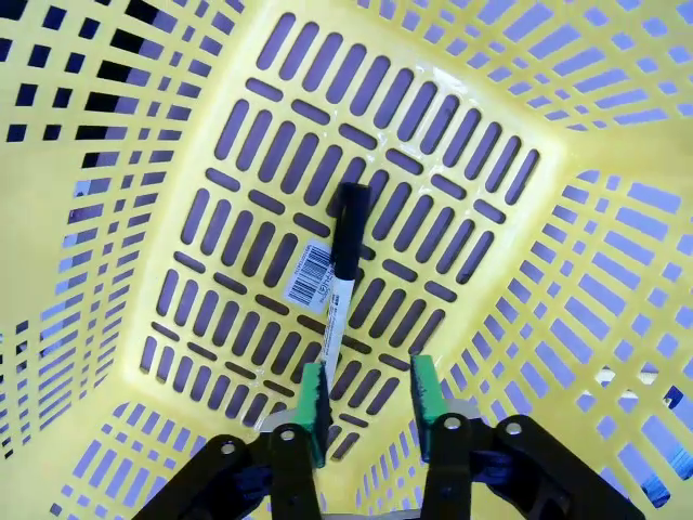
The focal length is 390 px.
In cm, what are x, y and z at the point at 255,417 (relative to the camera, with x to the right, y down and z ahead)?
(-6.2, 10.8, 25.4)

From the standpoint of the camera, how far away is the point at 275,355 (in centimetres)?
23.8

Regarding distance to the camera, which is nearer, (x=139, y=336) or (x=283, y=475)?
(x=283, y=475)

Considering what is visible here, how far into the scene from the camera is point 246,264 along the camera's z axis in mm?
220

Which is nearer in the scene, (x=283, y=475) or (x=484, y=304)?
(x=283, y=475)

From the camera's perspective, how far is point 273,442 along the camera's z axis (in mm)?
98

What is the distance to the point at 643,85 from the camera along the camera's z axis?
97 mm

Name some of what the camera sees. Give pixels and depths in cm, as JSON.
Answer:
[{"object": "black cap", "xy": [342, 276], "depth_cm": 20.4}, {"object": "basket floor", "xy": [443, 163], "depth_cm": 20.0}]

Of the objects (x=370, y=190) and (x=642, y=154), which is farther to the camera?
(x=370, y=190)

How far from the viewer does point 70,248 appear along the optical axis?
13.9 cm

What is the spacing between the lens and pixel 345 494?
0.823 ft

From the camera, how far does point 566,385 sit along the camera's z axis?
0.452ft

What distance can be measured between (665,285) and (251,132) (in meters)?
0.20

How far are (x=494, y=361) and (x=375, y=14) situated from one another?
0.605ft

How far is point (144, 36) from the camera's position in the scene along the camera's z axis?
0.11m

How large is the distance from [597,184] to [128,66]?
21.4 cm

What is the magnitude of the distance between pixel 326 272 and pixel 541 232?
0.400ft

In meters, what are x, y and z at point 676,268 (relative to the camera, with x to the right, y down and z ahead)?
(0.122, 0.002, 0.107)
